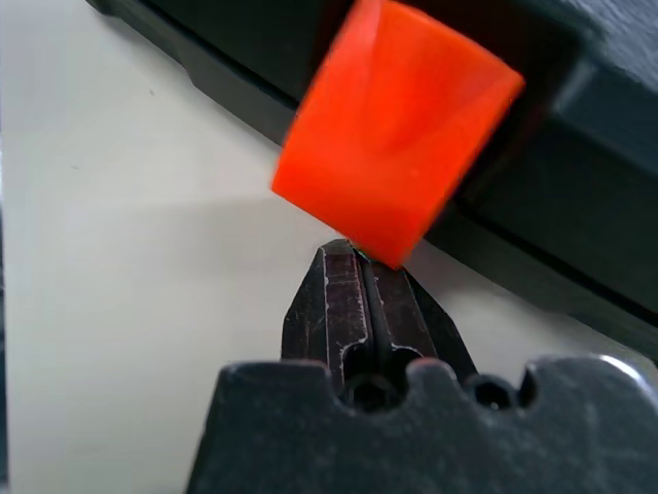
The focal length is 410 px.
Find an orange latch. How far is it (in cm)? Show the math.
Location: (396, 130)
Edge pixels: (323, 221), (449, 29)
Apparent span = sqrt((449 - 323)^2 + (221 - 29)^2) = 230 px
True span ≈ 3.5 cm
Depth = focal length * true span / apparent span = 410 * 3.5 / 230 = 6.2 cm
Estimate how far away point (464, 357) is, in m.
0.067
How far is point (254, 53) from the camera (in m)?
0.082
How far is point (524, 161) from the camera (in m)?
0.062
